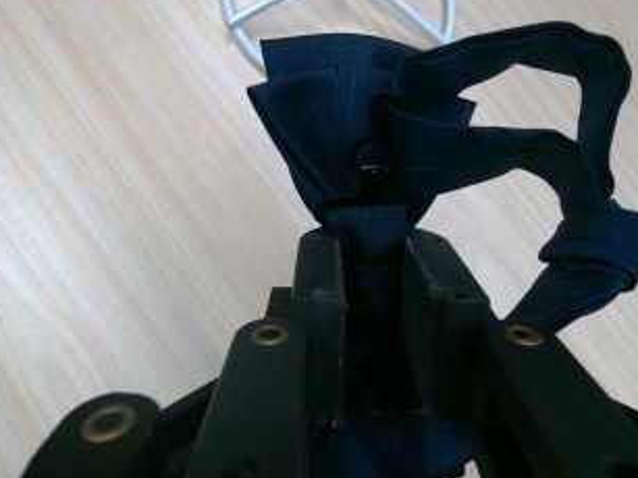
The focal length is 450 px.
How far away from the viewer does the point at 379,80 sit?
96 millimetres

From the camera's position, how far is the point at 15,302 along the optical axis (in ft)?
0.638

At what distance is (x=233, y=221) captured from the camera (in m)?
0.218

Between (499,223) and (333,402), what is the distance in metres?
0.193

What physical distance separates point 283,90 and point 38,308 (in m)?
0.163

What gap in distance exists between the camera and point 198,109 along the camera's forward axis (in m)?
0.228

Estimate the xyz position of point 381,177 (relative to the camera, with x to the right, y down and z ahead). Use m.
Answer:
(0.014, -0.013, 0.099)

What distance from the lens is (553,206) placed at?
0.820ft

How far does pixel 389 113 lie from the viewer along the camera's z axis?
0.309 feet

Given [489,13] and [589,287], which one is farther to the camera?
[489,13]

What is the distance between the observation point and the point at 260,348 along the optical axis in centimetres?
6.9

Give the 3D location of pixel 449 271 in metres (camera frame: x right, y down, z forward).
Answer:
(0.024, 0.006, 0.084)

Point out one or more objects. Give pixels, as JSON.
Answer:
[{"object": "navy bow tie", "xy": [362, 123]}, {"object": "neck strap", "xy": [578, 186]}]

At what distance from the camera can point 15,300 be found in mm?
195

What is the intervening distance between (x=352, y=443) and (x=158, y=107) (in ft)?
0.630

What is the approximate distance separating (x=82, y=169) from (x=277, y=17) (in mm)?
130

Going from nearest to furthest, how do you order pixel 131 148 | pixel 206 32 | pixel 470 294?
pixel 470 294 → pixel 131 148 → pixel 206 32

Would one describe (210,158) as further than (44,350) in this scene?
Yes
